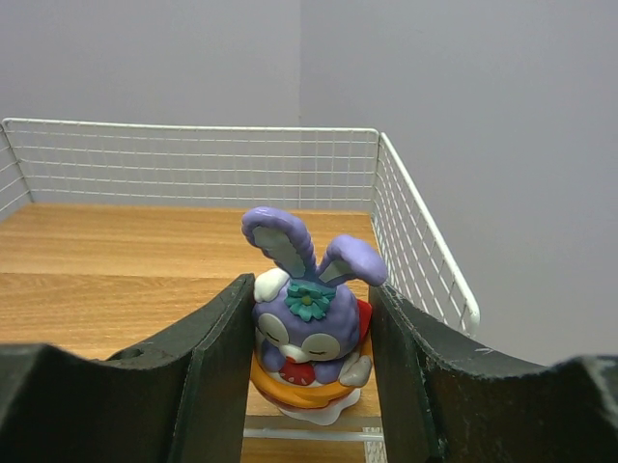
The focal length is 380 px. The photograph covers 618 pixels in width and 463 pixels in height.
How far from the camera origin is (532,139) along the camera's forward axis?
0.378m

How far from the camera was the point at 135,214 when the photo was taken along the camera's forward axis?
307mm

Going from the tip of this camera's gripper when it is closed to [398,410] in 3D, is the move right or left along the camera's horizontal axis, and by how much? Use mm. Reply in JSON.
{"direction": "right", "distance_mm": 22}

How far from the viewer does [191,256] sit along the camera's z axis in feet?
0.857

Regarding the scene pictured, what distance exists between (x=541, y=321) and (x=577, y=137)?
0.209m

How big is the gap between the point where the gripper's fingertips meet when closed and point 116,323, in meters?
0.125

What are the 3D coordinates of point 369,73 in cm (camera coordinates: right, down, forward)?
(7.1, -22.1, 51.1)

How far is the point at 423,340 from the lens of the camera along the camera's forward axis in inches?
3.25

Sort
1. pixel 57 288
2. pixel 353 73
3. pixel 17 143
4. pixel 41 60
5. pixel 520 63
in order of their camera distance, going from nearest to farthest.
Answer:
pixel 57 288
pixel 17 143
pixel 520 63
pixel 353 73
pixel 41 60

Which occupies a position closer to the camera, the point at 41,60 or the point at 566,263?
the point at 566,263

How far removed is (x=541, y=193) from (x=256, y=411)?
14.20 inches

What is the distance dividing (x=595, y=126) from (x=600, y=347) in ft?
0.744

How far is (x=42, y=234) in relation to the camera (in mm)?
276

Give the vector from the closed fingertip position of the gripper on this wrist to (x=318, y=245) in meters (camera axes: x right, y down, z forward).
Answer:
(0.003, -0.012, 0.128)

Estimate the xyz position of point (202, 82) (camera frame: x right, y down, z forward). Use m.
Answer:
(-0.177, -0.241, 0.586)

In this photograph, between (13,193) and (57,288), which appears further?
(13,193)

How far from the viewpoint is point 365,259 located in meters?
0.091

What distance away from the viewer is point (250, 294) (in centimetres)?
12.6

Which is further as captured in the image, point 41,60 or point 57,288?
point 41,60

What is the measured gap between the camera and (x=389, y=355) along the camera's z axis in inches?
4.19

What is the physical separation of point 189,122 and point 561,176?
52.7 cm

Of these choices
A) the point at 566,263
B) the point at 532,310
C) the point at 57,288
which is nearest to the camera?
the point at 57,288

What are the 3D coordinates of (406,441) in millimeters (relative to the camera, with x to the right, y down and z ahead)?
(21, 48, 88)

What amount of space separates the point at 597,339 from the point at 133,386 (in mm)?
474

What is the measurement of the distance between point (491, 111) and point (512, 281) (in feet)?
0.644

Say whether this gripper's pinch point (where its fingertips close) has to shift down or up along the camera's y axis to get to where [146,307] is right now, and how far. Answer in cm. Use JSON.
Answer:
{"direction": "down", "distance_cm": 2.2}

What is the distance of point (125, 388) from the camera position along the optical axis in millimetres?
47
